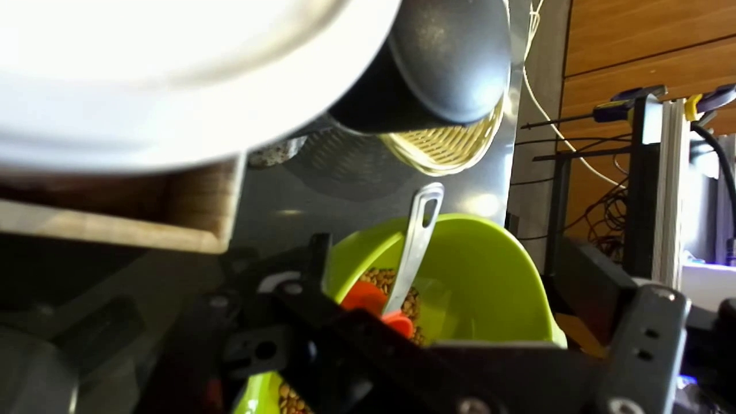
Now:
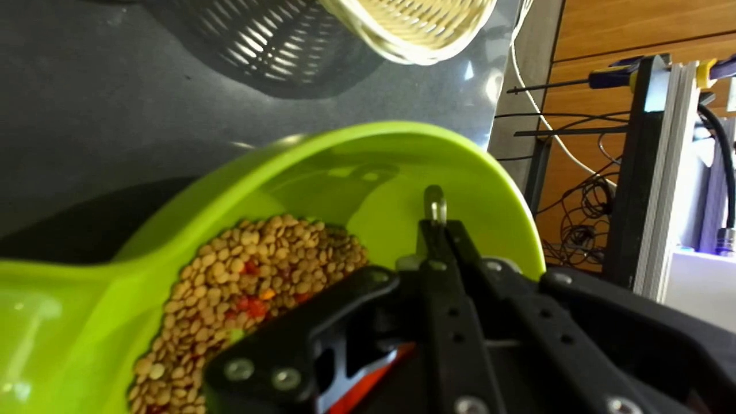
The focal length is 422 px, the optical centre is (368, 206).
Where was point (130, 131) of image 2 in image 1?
[280, 241]
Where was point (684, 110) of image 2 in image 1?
[677, 141]
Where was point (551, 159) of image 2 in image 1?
[572, 175]
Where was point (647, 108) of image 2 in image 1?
[645, 141]
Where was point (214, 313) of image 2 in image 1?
hidden
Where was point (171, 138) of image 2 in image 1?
[301, 241]
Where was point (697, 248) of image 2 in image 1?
[711, 258]
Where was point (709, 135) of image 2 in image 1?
[713, 149]
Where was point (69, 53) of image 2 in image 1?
[248, 202]
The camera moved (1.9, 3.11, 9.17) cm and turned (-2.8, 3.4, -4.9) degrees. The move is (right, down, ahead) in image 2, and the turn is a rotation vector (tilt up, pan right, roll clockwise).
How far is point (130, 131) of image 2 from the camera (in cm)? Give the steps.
Same point in image 1: (280, 241)
Lens distortion: small
Corrected for the turn = (280, 241) rotated by (2.8, -3.4, 4.9) degrees = (252, 212)
Parallax in x = 252 − 130 = 122 px
Pixels from centre = 252 − 368 = -116 px
Depth = (focal length × move right − pixels from centre × move ahead) / parallax = (422 × 1.9 − (-116) × 9.17) / 122 = (801.8 − (-1063.72)) / 122 = 1865.52 / 122 = 15.3 cm
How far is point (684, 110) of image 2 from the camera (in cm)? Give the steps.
Same point in image 1: (677, 141)
Lens distortion: small
Corrected for the turn = (677, 141) rotated by (2.8, -3.4, 4.9) degrees = (647, 148)
Parallax in y = 148 − 110 = 38 px
Pixels from centre = 148 − 206 = -58 px
Depth = (focal length × move down − pixels from centre × move ahead) / parallax = (422 × 3.11 − (-58) × 9.17) / 38 = (1312.42 − (-531.86)) / 38 = 1844.28 / 38 = 48.5 cm
